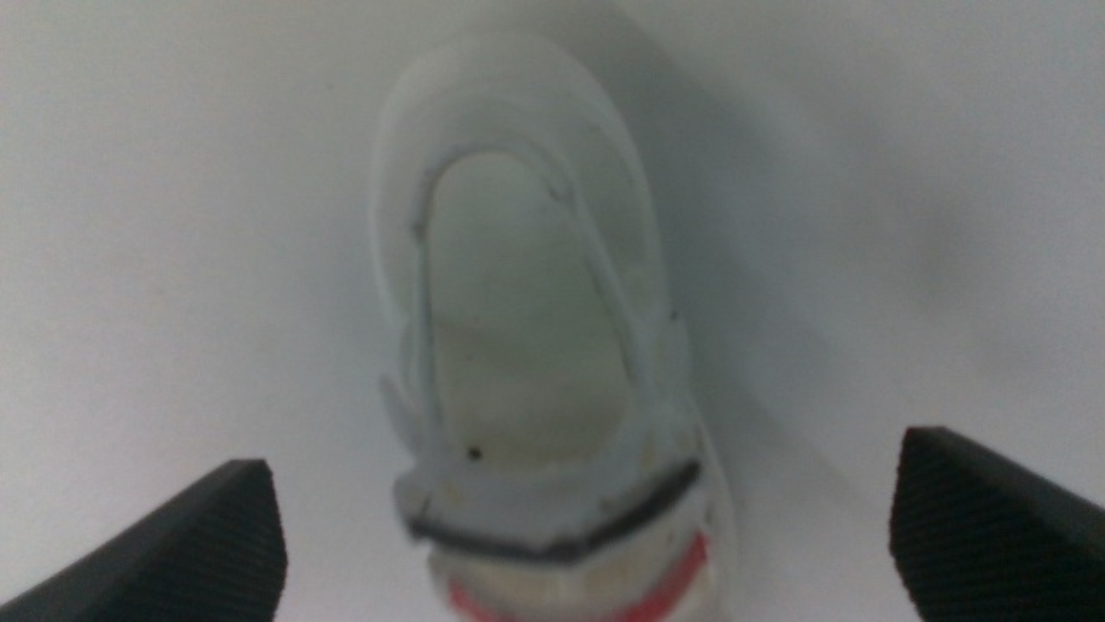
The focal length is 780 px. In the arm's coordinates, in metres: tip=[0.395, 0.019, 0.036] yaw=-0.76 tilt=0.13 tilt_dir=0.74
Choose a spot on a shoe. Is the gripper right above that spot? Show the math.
Shoe: at (525, 346)
Spot straight below the gripper: (576, 412)
Gap right in the picture: about -0.010 m
Gap up in the picture: about 0.014 m
Picture right, in the arm's axes = (cos(yaw), sin(yaw)) = (cos(-0.76), sin(-0.76)) = (0.725, -0.689)
Picture up, in the arm's axes = (-sin(yaw), cos(yaw)) = (0.689, 0.725)
Move = gap right * picture right + gap up * picture up = -0.010 * (0.725, -0.689) + 0.014 * (0.689, 0.725) = (0.002, 0.017) m
New position = tip + move = (0.395, 0.019) + (0.002, 0.017) = (0.397, 0.036) m
Distance to move = sqrt(0.002^2 + 0.017^2) = 0.017 m
Lined up (within 0.02 m)? 0.017 < 0.02, so yes
